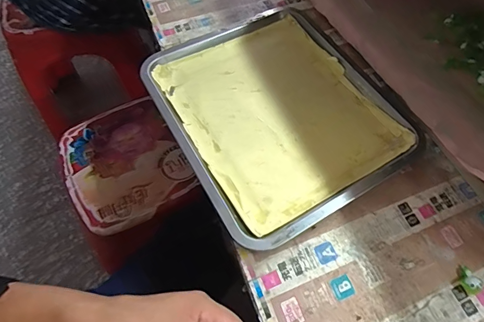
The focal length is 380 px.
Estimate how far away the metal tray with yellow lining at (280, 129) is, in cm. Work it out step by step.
Endpoints: (190, 40), (300, 234)
Real size ≈ 28.9 cm
Size in pixels = √((300 - 190)² + (234 - 40)²) = 223 px
Depth = focal length × real size / size in pixels = 380 × 28.9 / 223 = 49.2 cm
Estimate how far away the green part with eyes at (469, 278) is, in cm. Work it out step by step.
Endpoints: (457, 269), (481, 290)
Real size ≈ 3.2 cm
Size in pixels = √((481 - 457)² + (290 - 269)²) = 32 px
Depth = focal length × real size / size in pixels = 380 × 3.2 / 32 = 38.0 cm
